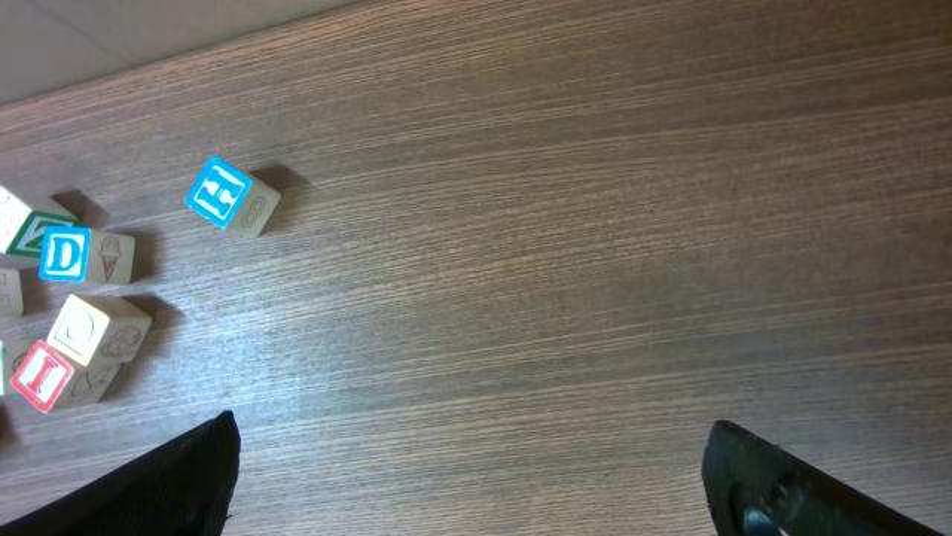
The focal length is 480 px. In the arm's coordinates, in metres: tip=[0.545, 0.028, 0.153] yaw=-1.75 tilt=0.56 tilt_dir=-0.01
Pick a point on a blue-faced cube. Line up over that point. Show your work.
Blue-faced cube: at (232, 200)
Going straight down, the gripper lands at: (504, 370)
Gap right in the picture ≈ -0.139 m
Gap up in the picture ≈ 0.088 m
Picture right, in the arm's axes = (cos(yaw), sin(yaw)) = (cos(-1.75), sin(-1.75)) = (-0.178, -0.984)
Picture up, in the arm's axes = (-sin(yaw), cos(yaw)) = (0.984, -0.178)
Move = gap right * picture right + gap up * picture up = -0.139 * (-0.178, -0.984) + 0.088 * (0.984, -0.178) = (0.111, 0.121) m
Target = tip + move = (0.545, 0.028) + (0.111, 0.121) = (0.656, 0.149) m
Length of the move = sqrt(0.111^2 + 0.121^2) = 0.164 m
Lined up already (within 0.02 m)? 0.164 >= 0.02, so no
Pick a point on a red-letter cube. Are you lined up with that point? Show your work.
Red-letter cube: at (45, 372)
Going straight down, the gripper lands at: (504, 370)
Gap right in the picture ≈ -0.243 m
Gap up in the picture ≈ -0.002 m
Picture right, in the arm's axes = (cos(yaw), sin(yaw)) = (cos(-1.75), sin(-1.75)) = (-0.178, -0.984)
Picture up, in the arm's axes = (-sin(yaw), cos(yaw)) = (0.984, -0.178)
Move = gap right * picture right + gap up * picture up = -0.243 * (-0.178, -0.984) + (-0.002) * (0.984, -0.178) = (0.041, 0.239) m
Target = tip + move = (0.545, 0.028) + (0.041, 0.239) = (0.586, 0.267) m
Length of the move = sqrt(0.041^2 + 0.239^2) = 0.242 m
Lined up (within 0.02 m)? 0.242 >= 0.02, so no
